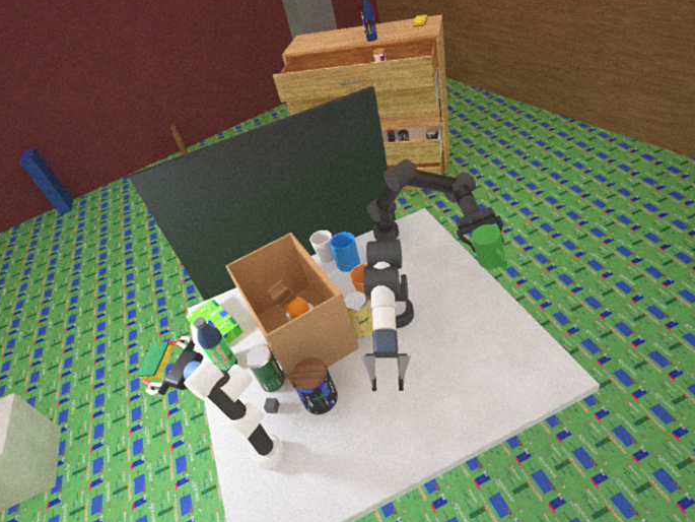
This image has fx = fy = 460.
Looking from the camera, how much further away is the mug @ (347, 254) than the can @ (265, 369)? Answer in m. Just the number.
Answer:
0.29
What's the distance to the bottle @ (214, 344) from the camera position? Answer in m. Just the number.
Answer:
1.18
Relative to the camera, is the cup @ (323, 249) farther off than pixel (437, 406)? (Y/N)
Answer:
Y.
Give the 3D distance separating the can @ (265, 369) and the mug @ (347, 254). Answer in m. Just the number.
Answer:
0.45
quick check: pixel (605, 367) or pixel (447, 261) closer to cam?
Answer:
pixel (447, 261)
